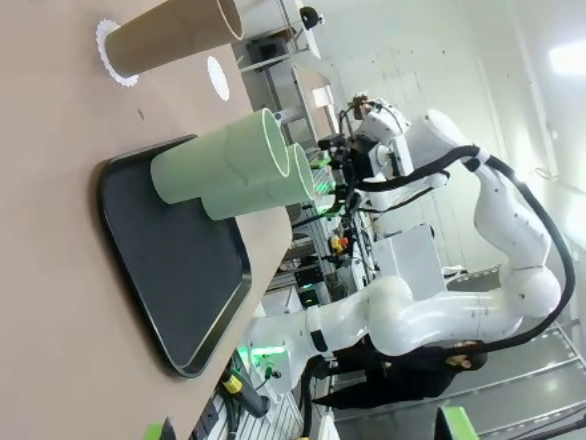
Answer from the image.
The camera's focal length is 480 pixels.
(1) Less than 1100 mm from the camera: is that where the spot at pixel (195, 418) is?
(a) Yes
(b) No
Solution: (a)
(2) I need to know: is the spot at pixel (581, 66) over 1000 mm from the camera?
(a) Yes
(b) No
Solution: (a)
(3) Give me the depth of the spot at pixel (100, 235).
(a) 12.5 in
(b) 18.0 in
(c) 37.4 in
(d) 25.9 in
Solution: (b)
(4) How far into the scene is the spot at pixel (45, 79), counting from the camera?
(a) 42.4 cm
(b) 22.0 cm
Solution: (a)
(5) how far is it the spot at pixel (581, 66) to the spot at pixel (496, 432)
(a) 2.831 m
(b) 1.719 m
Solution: (a)
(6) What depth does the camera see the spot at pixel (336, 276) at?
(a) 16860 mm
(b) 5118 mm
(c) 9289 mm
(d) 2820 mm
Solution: (d)
